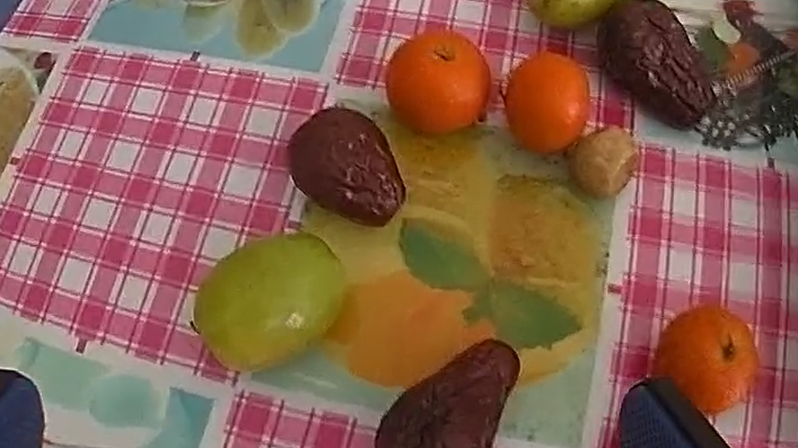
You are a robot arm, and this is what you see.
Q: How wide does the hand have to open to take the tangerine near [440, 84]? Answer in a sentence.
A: The tangerine near [440, 84] is roughly 38 mm across.
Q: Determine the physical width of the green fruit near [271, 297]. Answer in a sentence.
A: The green fruit near [271, 297] is approximately 48 mm in width.
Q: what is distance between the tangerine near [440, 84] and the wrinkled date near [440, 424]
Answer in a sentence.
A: Going straight from the tangerine near [440, 84] to the wrinkled date near [440, 424] covers 115 mm.
